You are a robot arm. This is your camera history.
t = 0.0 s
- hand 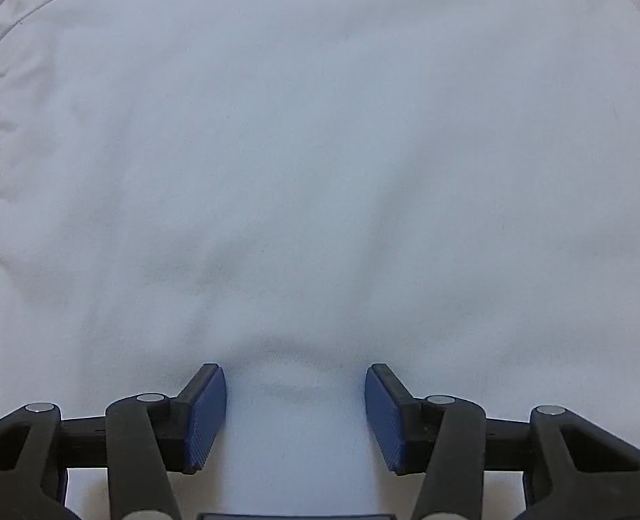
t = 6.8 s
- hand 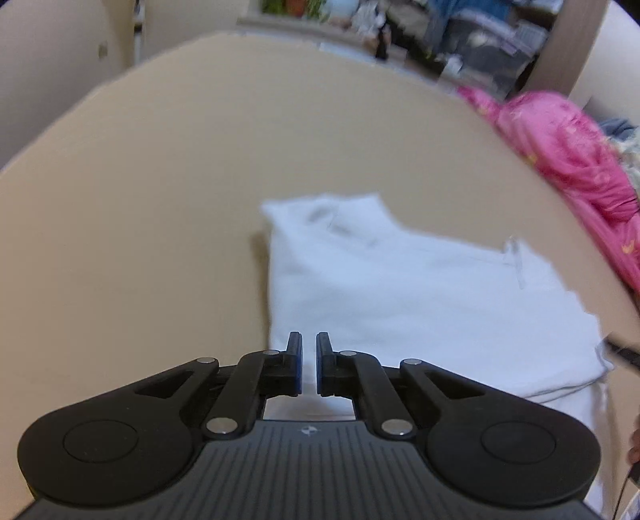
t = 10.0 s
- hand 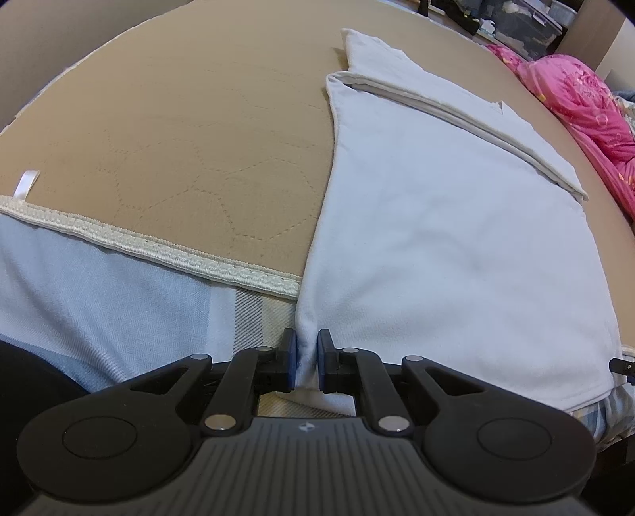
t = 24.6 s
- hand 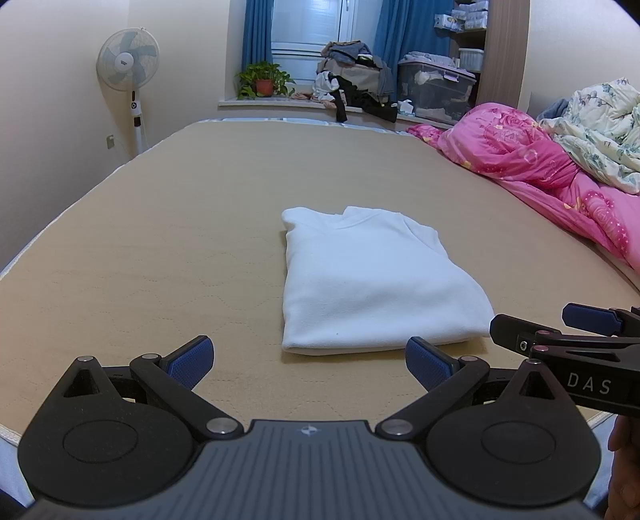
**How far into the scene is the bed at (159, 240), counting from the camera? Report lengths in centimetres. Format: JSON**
{"result_cm": 43.2}

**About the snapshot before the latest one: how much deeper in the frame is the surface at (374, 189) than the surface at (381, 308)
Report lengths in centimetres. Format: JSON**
{"result_cm": 4.5}

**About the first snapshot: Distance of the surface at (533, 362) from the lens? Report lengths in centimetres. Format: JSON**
{"result_cm": 14.7}

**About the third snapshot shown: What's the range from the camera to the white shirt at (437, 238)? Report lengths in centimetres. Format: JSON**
{"result_cm": 19.6}

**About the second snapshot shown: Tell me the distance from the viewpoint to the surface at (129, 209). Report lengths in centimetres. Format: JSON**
{"result_cm": 24.2}

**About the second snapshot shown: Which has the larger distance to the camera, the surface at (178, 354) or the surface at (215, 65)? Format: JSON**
{"result": "surface at (215, 65)"}

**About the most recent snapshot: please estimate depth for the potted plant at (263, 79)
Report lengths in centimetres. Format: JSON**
{"result_cm": 192.7}

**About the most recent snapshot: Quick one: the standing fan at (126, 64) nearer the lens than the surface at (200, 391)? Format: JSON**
{"result": false}

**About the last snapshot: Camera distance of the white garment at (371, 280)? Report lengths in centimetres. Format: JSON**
{"result_cm": 32.0}

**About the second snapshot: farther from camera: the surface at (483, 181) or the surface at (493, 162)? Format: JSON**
{"result": "surface at (493, 162)"}

